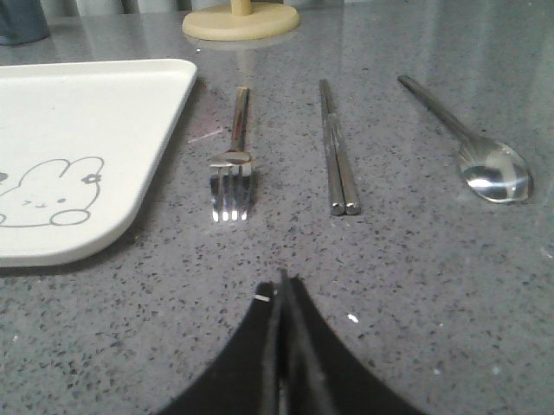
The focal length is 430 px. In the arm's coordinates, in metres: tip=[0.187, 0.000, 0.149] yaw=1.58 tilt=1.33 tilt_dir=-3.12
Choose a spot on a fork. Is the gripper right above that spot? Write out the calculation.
Fork: at (235, 165)
Where the gripper would land: (297, 402)
Offset right in the picture ≈ -0.028 m
Offset up in the picture ≈ 0.130 m
Picture right, in the arm's axes = (cos(yaw), sin(yaw)) = (cos(1.58), sin(1.58)) = (-0.009, 1.000)
Picture up, in the arm's axes = (-sin(yaw), cos(yaw)) = (-1.000, -0.009)
Move = offset right * picture right + offset up * picture up = -0.028 * (-0.009, 1.000) + 0.130 * (-1.000, -0.009) = (-0.130, -0.029) m
Goal = tip + move = (0.187, 0.000) + (-0.130, -0.029) = (0.057, -0.029) m
Length of the move = sqrt((-0.130)^2 + (-0.029)^2) = 0.133 m
Lined up (within 0.02 m)? 0.133 >= 0.02, so no
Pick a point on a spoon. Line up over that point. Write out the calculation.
Spoon: at (480, 147)
Where the gripper would land: (297, 402)
Offset right in the picture ≈ 0.112 m
Offset up in the picture ≈ 0.142 m
Picture right, in the arm's axes = (cos(yaw), sin(yaw)) = (cos(1.58), sin(1.58)) = (-0.009, 1.000)
Picture up, in the arm's axes = (-sin(yaw), cos(yaw)) = (-1.000, -0.009)
Move = offset right * picture right + offset up * picture up = 0.112 * (-0.009, 1.000) + 0.142 * (-1.000, -0.009) = (-0.143, 0.111) m
Goal = tip + move = (0.187, 0.000) + (-0.143, 0.111) = (0.044, 0.111) m
Length of the move = sqrt((-0.143)^2 + 0.111^2) = 0.181 m
Lined up already (within 0.02 m)? 0.181 >= 0.02, so no
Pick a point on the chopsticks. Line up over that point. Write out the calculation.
Chopsticks: at (338, 156)
Where the gripper would land: (297, 402)
Offset right in the picture ≈ 0.032 m
Offset up in the picture ≈ 0.156 m
Picture right, in the arm's axes = (cos(yaw), sin(yaw)) = (cos(1.58), sin(1.58)) = (-0.009, 1.000)
Picture up, in the arm's axes = (-sin(yaw), cos(yaw)) = (-1.000, -0.009)
Move = offset right * picture right + offset up * picture up = 0.032 * (-0.009, 1.000) + 0.156 * (-1.000, -0.009) = (-0.156, 0.031) m
Goal = tip + move = (0.187, 0.000) + (-0.156, 0.031) = (0.031, 0.031) m
Length of the move = sqrt((-0.156)^2 + 0.031^2) = 0.159 m
Lined up already (within 0.02 m)? 0.159 >= 0.02, so no
